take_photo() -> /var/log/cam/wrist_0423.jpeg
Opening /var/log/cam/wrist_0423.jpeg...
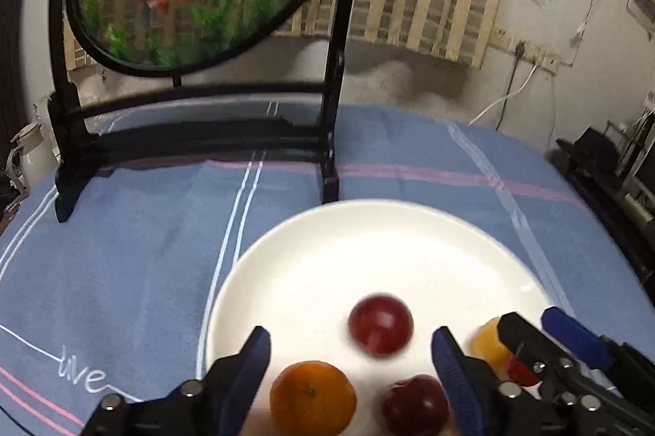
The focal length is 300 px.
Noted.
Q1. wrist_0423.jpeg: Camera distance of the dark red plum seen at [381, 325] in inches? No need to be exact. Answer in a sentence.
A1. Relative to the camera, the dark red plum seen at [381, 325] sits at a depth of 7 inches.

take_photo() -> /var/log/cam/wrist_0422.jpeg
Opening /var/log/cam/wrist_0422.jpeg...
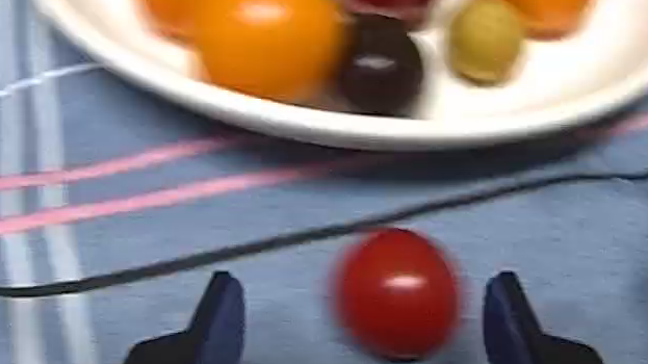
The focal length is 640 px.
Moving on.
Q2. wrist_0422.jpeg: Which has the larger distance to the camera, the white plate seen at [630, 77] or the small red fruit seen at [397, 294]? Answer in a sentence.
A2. Between the small red fruit seen at [397, 294] and the white plate seen at [630, 77], the one that lies farther from the camera is the white plate.

